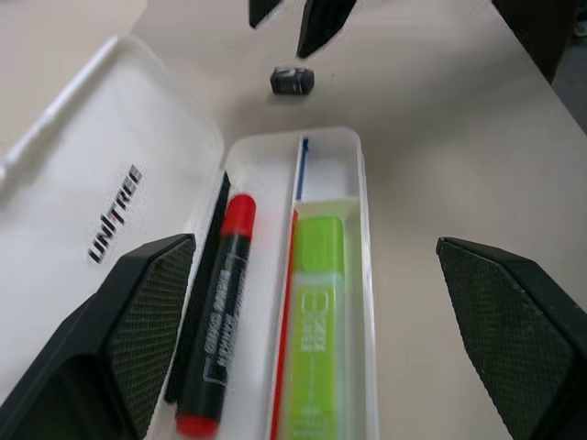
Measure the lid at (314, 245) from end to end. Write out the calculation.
True size ≈ 2.5 cm
Edges: (294, 245), (343, 245)
Size in the image = 343 − 294 = 49 px
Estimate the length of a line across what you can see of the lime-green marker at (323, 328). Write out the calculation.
True size ≈ 2.4 cm
Edges: (289, 328), (343, 328)
Size in the image = 343 − 289 = 54 px
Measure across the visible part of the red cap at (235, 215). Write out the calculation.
True size ≈ 1.5 cm
Edges: (225, 214), (253, 218)
Size in the image = √((253 − 225)² + (218 − 214)²) = 28 px
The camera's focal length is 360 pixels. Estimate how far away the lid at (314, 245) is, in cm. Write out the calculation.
Distance = focal length × true size / size in the image = 360 × 2.5 / 49 = 18.4 cm
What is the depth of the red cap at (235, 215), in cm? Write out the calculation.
Distance = focal length × true size / size in the image = 360 × 1.5 / 28 = 19.3 cm
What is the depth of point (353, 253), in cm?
18.3
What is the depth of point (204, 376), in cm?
15.1
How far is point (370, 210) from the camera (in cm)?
19.7
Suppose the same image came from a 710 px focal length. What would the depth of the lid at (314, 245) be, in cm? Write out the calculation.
Distance = focal length × true size / size in the image = 710 × 2.5 / 49 = 36.2 cm
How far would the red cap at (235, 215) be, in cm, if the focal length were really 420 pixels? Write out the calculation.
Distance = focal length × true size / size in the image = 420 × 1.5 / 28 = 22.5 cm
